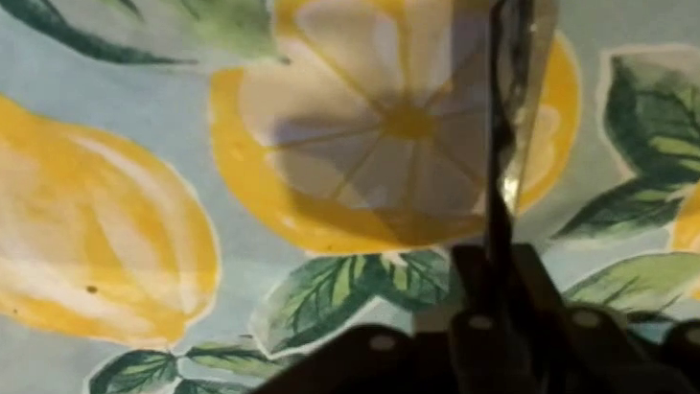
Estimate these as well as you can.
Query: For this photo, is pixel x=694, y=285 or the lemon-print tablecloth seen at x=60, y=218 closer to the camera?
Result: the lemon-print tablecloth seen at x=60, y=218
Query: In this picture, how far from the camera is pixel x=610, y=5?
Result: 0.130 m
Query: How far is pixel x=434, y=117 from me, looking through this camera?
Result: 0.145 m
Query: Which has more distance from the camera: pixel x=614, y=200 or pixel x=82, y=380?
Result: pixel x=82, y=380
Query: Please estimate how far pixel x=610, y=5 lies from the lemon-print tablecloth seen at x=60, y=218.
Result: 0.121 m
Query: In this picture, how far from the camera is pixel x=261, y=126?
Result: 0.142 m
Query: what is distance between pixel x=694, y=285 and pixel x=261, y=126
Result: 0.133 m
